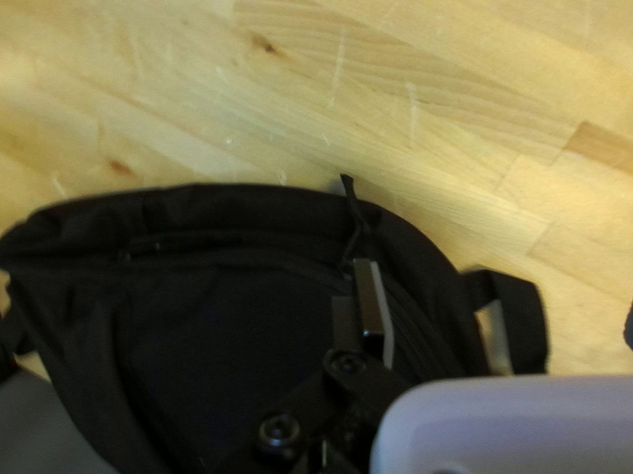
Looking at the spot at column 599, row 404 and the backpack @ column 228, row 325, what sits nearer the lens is the spot at column 599, row 404.
